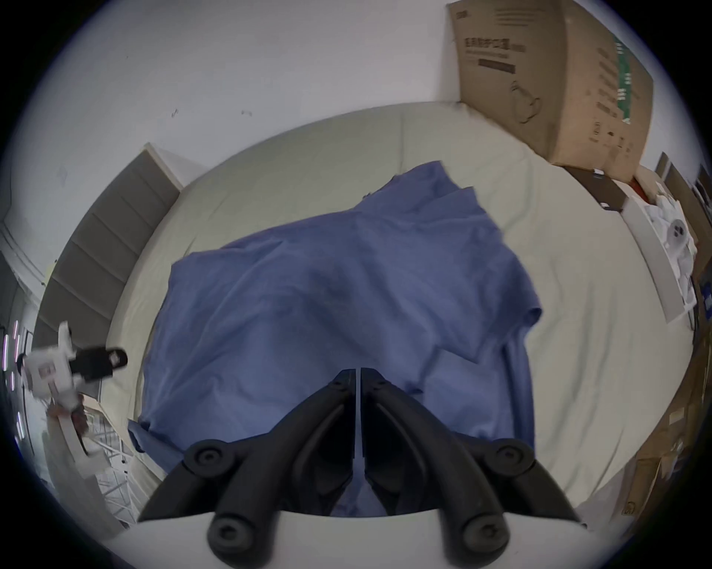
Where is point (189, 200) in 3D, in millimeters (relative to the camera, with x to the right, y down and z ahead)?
(-681, -346, 638)

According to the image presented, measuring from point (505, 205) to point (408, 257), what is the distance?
0.647ft

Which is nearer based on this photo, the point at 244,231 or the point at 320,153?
the point at 244,231

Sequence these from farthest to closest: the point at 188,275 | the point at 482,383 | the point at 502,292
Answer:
1. the point at 188,275
2. the point at 502,292
3. the point at 482,383

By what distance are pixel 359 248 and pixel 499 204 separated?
23.3 cm

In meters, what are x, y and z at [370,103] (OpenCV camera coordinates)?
(0.061, -0.753, 0.656)

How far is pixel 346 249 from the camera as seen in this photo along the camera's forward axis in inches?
10.29

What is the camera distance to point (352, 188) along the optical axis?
0.35 meters

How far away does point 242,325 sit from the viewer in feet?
0.78

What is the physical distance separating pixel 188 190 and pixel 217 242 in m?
0.74

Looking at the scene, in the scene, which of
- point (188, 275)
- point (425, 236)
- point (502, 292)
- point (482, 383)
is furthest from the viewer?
point (188, 275)

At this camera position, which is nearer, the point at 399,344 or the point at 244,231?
the point at 399,344

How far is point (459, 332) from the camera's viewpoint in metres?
0.19

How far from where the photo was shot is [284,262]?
0.896 feet

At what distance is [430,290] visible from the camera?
0.21 m

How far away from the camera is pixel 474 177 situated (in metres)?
0.30

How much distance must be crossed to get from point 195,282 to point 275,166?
0.38 metres

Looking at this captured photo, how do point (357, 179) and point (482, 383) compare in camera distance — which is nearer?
point (482, 383)

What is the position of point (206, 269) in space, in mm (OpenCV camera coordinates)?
(-284, -30, 335)

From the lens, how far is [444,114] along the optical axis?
0.51 metres

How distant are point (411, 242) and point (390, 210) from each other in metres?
0.07

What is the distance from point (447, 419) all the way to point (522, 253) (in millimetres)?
220

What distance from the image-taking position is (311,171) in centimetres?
42.7
